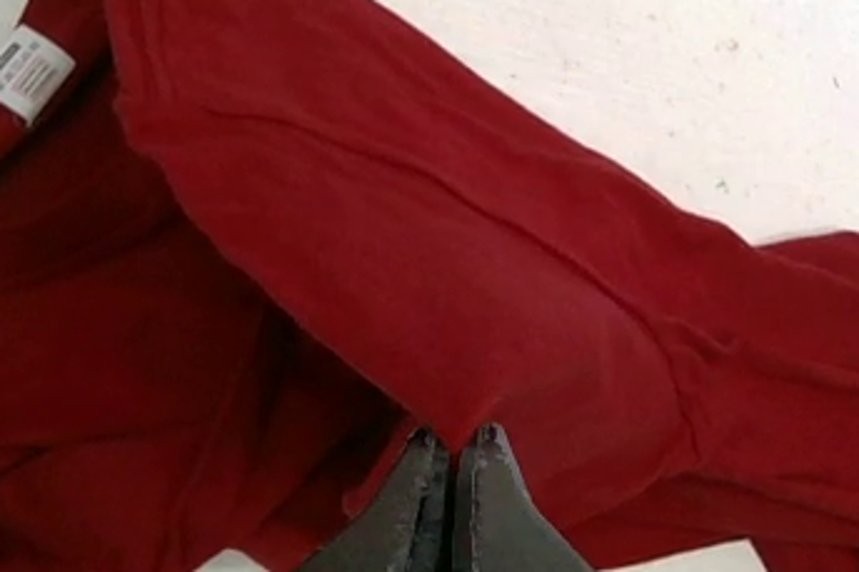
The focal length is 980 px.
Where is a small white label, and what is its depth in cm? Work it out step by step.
Pixel: (33, 66)
Opposite edges: (1, 102), (51, 40)
Size in the image = √((51 − 1)² + (102 − 40)²) = 80 px
Physical size ≈ 2.6 cm
Distance from the camera = focal length × physical size / size in the image = 980 × 2.6 / 80 = 31.9 cm
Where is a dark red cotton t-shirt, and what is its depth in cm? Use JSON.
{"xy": [83, 353], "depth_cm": 31.3}
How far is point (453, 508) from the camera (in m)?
0.110
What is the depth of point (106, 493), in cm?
29.7
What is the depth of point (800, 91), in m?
0.458
